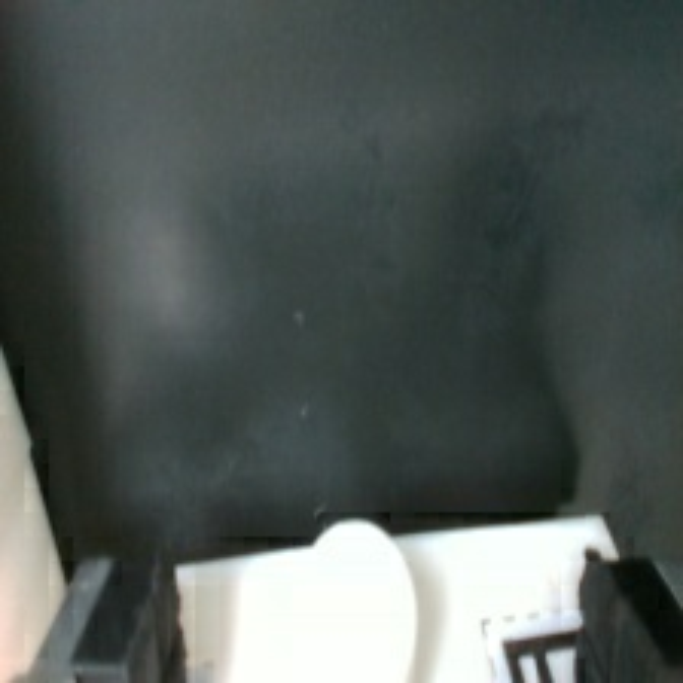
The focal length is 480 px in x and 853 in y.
The distance of the white knobbed tray at (458, 596) from the spot at (602, 65) is about six centimetres.
Measured from the camera, the white knobbed tray at (458, 596) is nine centimetres away.
From the spot at (22, 153) to the spot at (358, 83) it is five centimetres.
